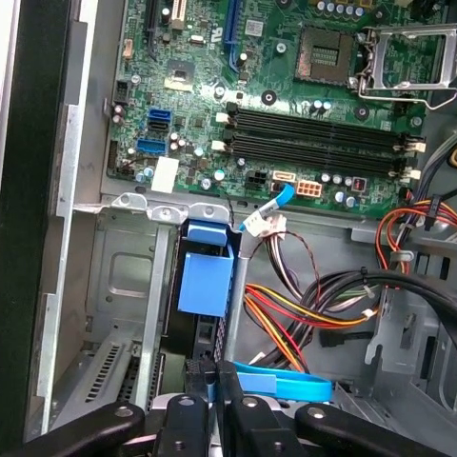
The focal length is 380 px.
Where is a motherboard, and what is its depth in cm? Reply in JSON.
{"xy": [237, 89], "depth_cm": 29.4}
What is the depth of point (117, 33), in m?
0.282
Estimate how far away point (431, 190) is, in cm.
31.1
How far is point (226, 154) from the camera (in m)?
0.295
